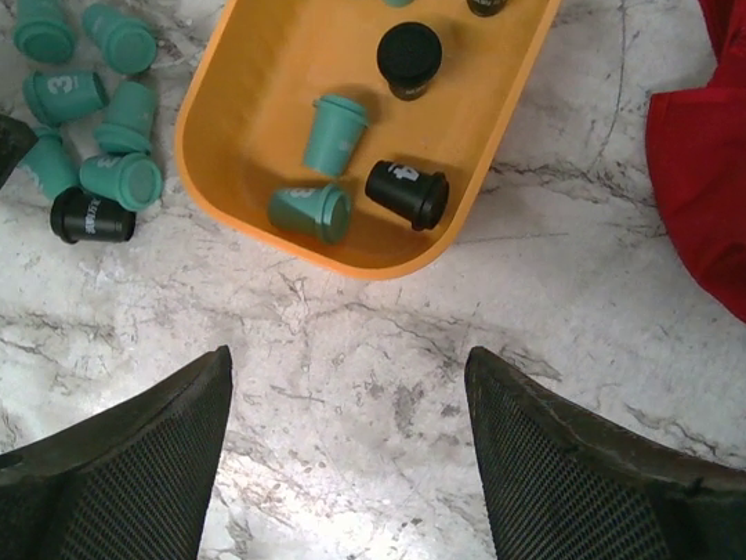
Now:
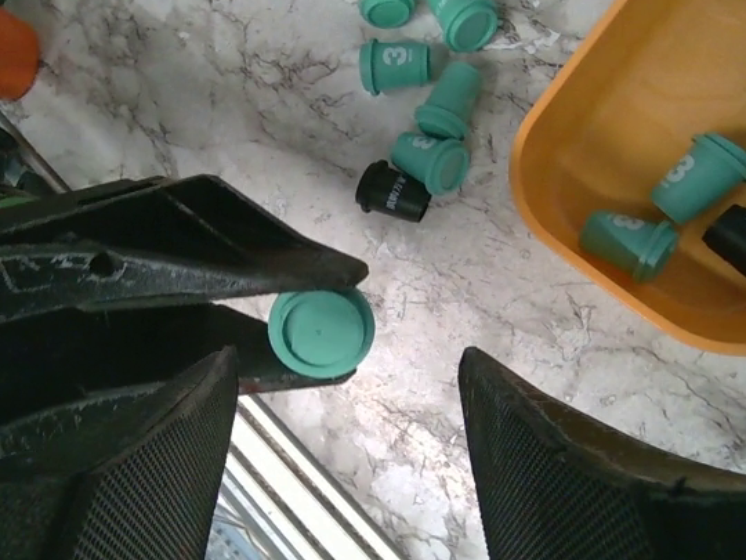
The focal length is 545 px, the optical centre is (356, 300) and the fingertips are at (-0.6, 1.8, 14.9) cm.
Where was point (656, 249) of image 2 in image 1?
[327, 208]
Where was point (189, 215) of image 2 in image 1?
out of view
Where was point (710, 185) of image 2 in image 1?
[342, 139]
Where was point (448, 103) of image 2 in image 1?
[122, 119]
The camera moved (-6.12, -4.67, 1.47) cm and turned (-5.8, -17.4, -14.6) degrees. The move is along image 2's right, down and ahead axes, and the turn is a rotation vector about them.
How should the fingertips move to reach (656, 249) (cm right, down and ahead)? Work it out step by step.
Match in image 1: (327, 208)
Lens distortion: small
Without the rotation = (327, 208) rotated by (5.8, 17.4, 14.6) degrees = (529, 163)
Parallax in x = 529 − 656 = -127 px
Pixels from centre = 529 − 356 = 173 px
Depth = (focal length × move right − pixels from centre × move ahead) ÷ parallax = (545 × (-6.12) − 173 × 1.47) ÷ (-127) = (-3335.4 − 254.31) ÷ (-127) = -3589.71 ÷ (-127) = 28.3 cm
Right of the camera ≈ 15.8 cm
Down from the camera ≈ -2.7 cm
From the fingertips = (right, down, depth) − fingertips = (15.8, -2.7, 28.3) − (-0.6, 1.8, 14.9) = (16.4, -4.5, 13.4) cm
Would the fingertips close on that exact spot? no
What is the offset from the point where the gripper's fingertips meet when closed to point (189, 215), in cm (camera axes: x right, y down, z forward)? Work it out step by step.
Match in image 1: out of view, so can't triangulate
Depth ≈ 18.9 cm
Right of the camera = (x − centre x) × depth ÷ focal length = (189 − 356) × 18.9 ÷ 545 = -5.8 cm
Down from the camera = (y − centre y) × depth ÷ focal length = (215 − 300) × 18.9 ÷ 545 = -2.9 cm
From the fingertips = (right, down, depth) − fingertips = (-5.8, -2.9, 18.9) − (-0.6, 1.8, 14.9) = (-5.2, -4.7, 4.0) cm
Would the fingertips close on that exact spot? no
